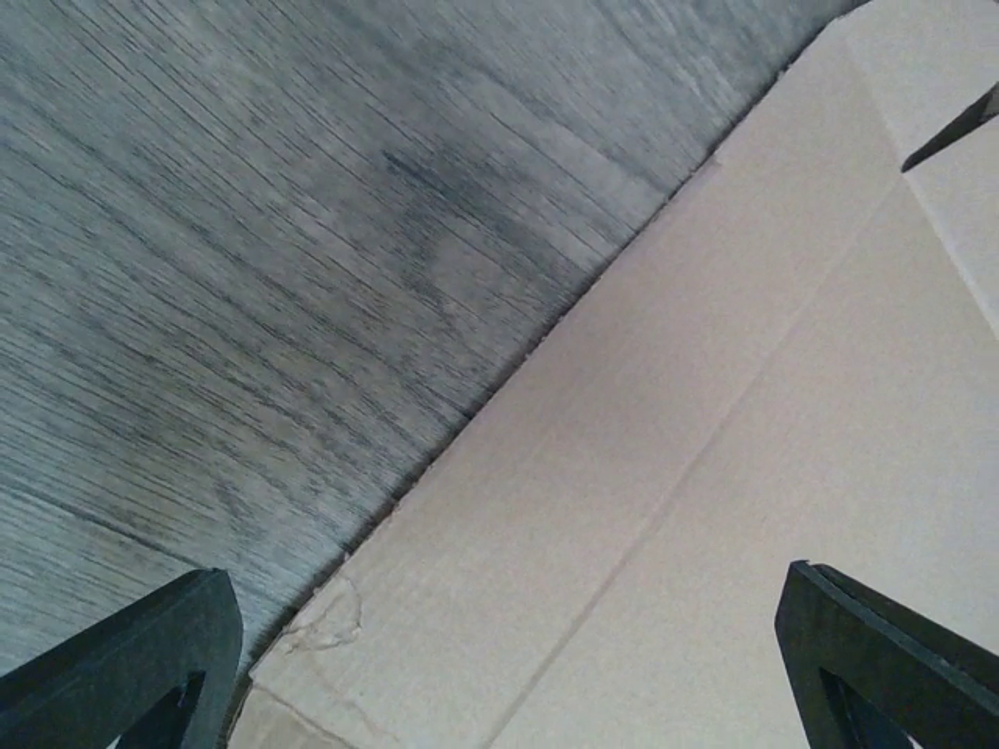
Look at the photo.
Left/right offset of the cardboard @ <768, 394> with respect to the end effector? 0.083 m right, roughly.
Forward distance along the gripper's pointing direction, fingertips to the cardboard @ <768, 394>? Approximately 0.104 m.
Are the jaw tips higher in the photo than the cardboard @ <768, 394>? No.
